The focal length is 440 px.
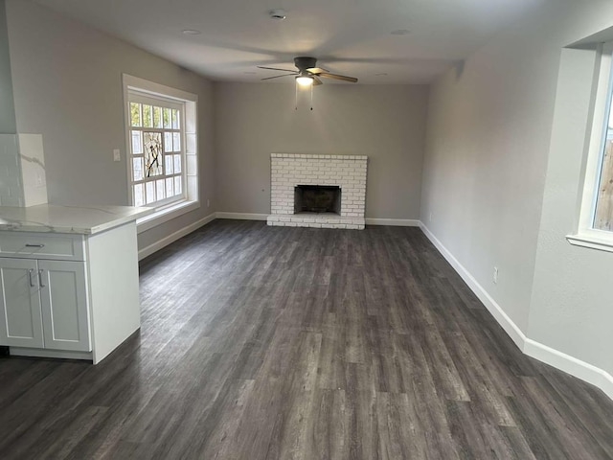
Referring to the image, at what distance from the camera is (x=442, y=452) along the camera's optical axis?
6.75ft

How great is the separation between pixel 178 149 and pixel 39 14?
3414 millimetres

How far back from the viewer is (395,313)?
3.74 metres

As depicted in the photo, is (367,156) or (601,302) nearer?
(601,302)

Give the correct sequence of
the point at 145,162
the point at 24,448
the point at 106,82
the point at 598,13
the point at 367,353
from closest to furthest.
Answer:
the point at 24,448
the point at 598,13
the point at 367,353
the point at 106,82
the point at 145,162

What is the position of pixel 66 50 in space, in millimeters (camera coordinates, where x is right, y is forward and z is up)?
(-2011, 3682, 1505)

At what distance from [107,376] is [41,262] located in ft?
2.63

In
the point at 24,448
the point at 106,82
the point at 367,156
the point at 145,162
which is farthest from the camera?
the point at 367,156

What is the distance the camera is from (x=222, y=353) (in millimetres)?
2980

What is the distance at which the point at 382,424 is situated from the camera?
7.43 feet

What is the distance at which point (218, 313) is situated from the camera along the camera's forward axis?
12.0ft

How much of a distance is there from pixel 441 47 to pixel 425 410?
358 centimetres

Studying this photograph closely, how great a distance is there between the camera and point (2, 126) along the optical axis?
10.4 ft

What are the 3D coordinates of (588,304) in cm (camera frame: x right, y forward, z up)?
(173, 270, -46)

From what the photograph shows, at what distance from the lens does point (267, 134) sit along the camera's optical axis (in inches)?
305

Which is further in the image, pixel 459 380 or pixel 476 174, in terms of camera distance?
pixel 476 174

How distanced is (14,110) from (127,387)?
7.10 ft

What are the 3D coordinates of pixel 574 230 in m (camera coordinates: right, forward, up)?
(1.69, 2.77, 0.00)

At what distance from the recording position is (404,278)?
15.6 feet

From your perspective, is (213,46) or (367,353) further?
(213,46)

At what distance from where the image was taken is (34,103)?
11.0ft

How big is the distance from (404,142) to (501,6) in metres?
4.45

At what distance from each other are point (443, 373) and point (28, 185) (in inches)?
127
